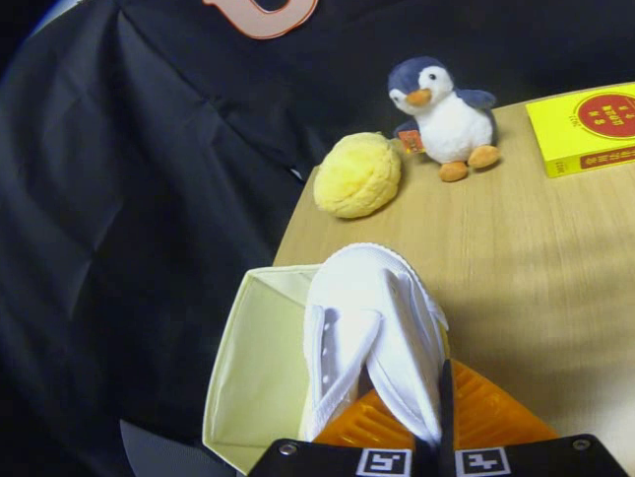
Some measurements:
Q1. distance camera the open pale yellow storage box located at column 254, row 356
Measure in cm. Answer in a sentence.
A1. From where the picture was taken, the open pale yellow storage box located at column 254, row 356 is about 37.7 cm away.

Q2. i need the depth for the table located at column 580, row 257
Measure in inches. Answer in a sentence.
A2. The estimated depth of the table located at column 580, row 257 from the camera is 11.0 in.

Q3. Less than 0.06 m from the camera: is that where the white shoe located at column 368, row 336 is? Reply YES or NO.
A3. NO

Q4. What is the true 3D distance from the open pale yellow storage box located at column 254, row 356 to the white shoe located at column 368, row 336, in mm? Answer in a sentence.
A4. distance from the open pale yellow storage box located at column 254, row 356 to the white shoe located at column 368, row 336 is roughly 301 mm

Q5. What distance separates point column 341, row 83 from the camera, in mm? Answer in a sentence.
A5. From where the picture was taken, point column 341, row 83 is about 744 mm away.

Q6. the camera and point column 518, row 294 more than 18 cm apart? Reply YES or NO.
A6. YES

